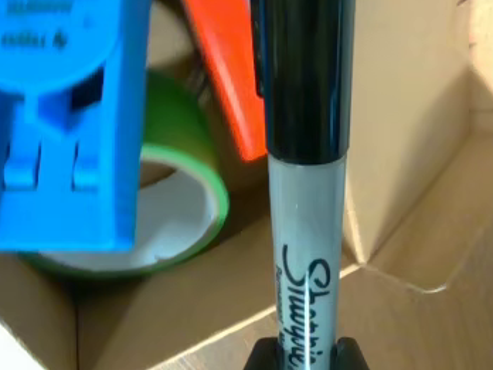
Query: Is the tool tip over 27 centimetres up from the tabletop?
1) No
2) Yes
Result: 1
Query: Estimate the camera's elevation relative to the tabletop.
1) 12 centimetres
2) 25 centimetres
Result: 2
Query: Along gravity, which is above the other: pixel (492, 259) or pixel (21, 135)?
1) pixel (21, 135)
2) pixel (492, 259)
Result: 1
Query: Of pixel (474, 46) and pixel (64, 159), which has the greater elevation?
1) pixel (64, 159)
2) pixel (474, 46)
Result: 1
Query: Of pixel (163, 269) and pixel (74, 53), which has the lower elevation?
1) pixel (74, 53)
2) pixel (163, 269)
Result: 2
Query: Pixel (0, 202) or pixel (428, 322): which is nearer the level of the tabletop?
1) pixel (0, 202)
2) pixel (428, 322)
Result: 2
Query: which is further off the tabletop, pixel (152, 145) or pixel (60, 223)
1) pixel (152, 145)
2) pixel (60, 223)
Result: 2
